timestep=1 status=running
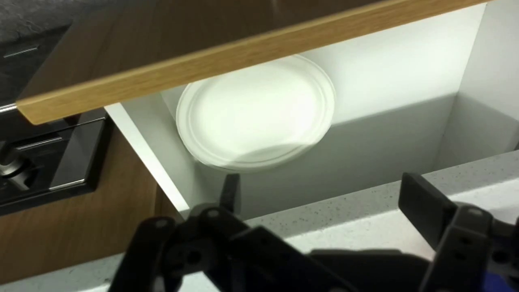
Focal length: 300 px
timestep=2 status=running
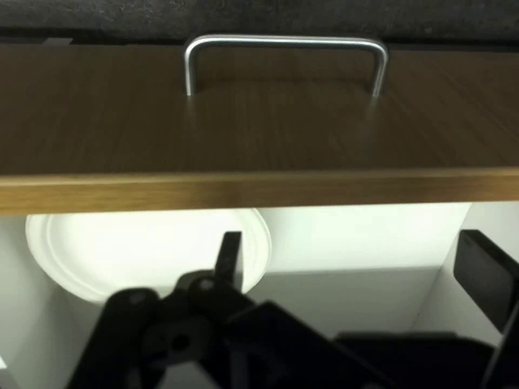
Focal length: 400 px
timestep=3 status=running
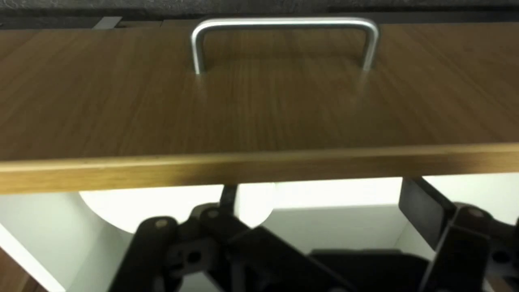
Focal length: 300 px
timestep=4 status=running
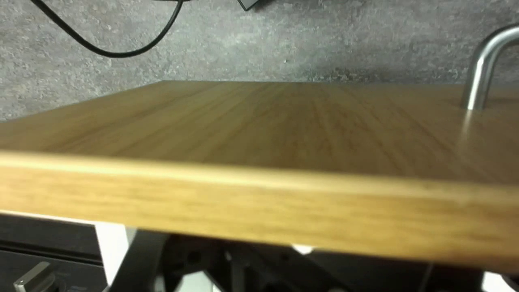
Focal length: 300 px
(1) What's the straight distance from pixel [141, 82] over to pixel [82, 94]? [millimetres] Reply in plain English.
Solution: About 224 millimeters.
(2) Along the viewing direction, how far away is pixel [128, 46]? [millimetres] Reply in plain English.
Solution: About 913 millimeters.
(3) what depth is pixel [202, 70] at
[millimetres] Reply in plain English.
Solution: It's about 899 millimeters away.
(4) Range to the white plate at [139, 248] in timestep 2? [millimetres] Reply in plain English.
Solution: Looks like 324 millimeters.
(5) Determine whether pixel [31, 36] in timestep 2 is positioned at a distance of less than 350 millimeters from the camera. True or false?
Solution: false
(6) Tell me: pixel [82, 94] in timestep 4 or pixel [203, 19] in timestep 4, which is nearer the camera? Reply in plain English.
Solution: Pixel [203, 19] in timestep 4, by the look of it.
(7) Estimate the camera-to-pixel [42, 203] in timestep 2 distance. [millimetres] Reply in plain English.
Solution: I'd say 156 millimeters.
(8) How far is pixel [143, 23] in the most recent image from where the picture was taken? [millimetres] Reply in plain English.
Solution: Estimated at 883 millimeters.
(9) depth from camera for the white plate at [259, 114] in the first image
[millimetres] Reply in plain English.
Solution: Looks like 350 millimeters.
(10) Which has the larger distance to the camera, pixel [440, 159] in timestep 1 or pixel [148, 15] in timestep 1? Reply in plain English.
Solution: That's pixel [440, 159] in timestep 1.
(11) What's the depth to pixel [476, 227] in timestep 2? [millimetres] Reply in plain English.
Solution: About 353 millimeters from the camera.
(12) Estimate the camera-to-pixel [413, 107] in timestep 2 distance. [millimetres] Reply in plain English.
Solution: Depth: 211 millimeters.
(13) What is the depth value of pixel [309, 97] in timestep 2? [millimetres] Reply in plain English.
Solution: Looks like 214 millimeters.
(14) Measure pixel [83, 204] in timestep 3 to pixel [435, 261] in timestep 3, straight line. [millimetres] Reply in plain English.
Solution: ~310 millimeters
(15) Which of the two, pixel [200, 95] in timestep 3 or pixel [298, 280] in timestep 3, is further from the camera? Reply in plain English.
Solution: Looks like pixel [200, 95] in timestep 3.
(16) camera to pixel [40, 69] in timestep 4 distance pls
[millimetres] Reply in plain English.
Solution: I'd say 989 millimeters.
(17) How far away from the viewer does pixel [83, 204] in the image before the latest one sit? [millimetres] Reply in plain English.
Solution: Somewhere near 295 millimeters.
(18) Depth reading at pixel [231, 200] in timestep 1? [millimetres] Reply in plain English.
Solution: Its depth is about 127 millimeters.
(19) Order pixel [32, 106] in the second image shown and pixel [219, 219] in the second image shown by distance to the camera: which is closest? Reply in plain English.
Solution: Pixel [32, 106] in the second image shown is nearer the lens.
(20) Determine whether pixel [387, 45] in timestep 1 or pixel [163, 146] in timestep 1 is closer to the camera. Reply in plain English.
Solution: pixel [163, 146] in timestep 1
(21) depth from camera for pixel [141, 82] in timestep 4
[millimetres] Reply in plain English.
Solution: Around 942 millimeters.
